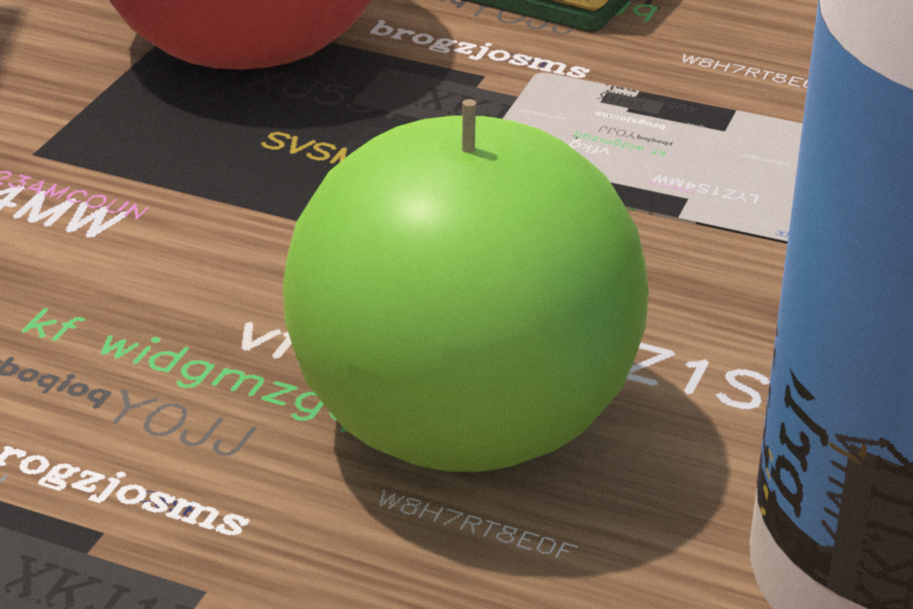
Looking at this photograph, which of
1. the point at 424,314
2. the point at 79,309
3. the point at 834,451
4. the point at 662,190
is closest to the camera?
the point at 834,451

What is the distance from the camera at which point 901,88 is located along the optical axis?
310mm

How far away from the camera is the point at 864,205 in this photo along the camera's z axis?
1.066 feet

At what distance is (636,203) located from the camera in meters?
0.496

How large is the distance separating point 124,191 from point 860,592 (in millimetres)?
217

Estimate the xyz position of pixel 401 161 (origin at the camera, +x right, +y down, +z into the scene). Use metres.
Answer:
(-0.010, -0.027, 0.389)

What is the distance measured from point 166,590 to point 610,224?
108 mm

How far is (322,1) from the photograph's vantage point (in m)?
0.516

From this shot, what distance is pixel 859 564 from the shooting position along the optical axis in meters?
0.361

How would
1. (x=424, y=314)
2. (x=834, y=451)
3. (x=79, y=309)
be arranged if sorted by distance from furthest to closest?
1. (x=79, y=309)
2. (x=424, y=314)
3. (x=834, y=451)

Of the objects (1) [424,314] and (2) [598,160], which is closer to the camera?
(1) [424,314]

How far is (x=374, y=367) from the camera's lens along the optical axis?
381 mm

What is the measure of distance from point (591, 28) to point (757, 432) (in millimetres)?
173

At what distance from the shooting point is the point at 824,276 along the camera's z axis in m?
0.340

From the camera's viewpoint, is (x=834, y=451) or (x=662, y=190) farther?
(x=662, y=190)

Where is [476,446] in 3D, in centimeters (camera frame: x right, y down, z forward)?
(0.4, 2.7, 38.9)

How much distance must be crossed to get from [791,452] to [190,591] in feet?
0.376

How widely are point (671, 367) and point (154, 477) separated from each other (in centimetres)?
11.3

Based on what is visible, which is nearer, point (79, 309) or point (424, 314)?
point (424, 314)

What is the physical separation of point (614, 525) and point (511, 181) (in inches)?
2.83

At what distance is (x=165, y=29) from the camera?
51.8cm

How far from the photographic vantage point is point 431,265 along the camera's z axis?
375mm

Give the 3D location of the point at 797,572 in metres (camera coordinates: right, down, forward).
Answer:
(0.062, 0.048, 0.374)
